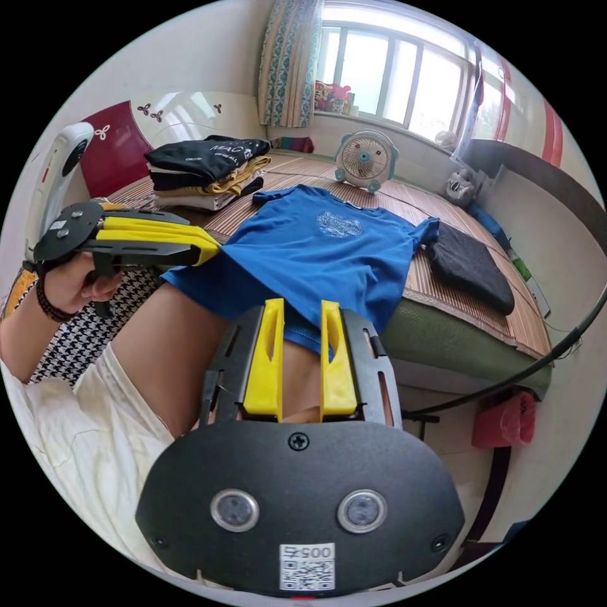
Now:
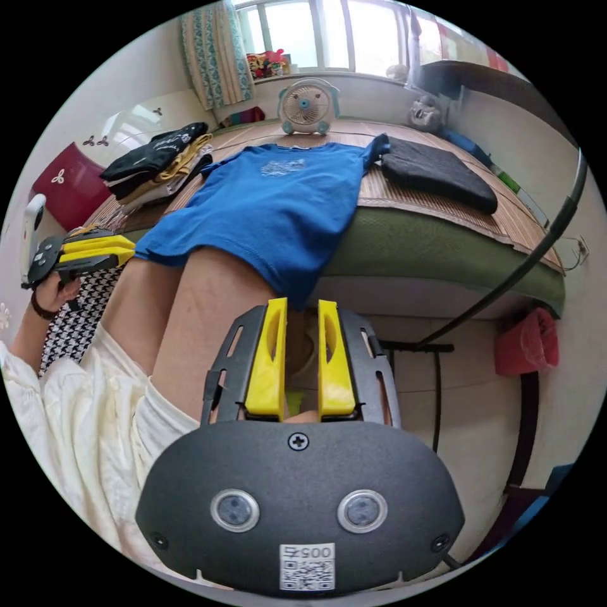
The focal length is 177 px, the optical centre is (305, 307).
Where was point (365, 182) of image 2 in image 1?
[413, 269]
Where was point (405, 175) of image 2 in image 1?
[450, 275]
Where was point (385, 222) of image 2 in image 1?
[424, 319]
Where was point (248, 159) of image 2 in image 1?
[303, 200]
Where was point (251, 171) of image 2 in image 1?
[307, 217]
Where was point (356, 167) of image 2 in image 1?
[407, 248]
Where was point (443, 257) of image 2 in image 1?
[460, 354]
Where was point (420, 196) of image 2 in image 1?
[456, 296]
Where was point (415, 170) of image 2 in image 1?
[457, 269]
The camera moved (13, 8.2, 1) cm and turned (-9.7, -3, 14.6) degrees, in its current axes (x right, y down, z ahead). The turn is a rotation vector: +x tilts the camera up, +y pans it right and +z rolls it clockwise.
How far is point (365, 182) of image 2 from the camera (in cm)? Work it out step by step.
Same point in image 1: (413, 269)
Lens distortion: too large to triangulate
Depth by eye ≈ 41.1 cm
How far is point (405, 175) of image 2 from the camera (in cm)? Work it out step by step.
Same point in image 1: (450, 275)
Lens distortion: too large to triangulate
Depth by eye ≈ 34.6 cm
